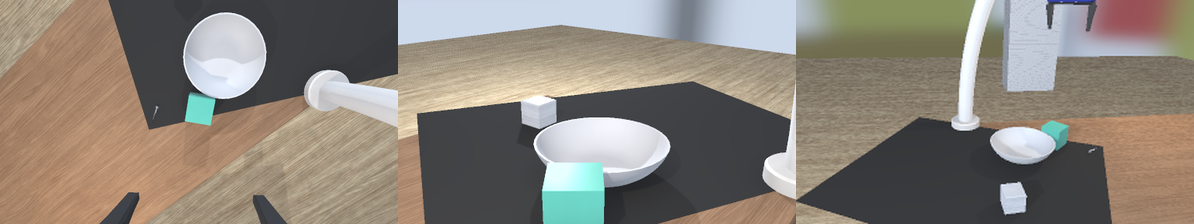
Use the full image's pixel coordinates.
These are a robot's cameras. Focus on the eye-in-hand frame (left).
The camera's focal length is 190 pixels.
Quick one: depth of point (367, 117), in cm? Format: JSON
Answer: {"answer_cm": 106.6}
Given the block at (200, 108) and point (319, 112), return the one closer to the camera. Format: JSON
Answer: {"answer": "block at (200, 108)"}
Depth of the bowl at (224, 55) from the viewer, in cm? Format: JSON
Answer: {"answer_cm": 40.7}
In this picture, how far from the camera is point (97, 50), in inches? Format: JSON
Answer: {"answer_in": 16.2}
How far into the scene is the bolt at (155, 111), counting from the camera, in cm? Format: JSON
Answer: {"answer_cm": 43.7}
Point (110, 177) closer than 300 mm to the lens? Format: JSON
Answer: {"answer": false}
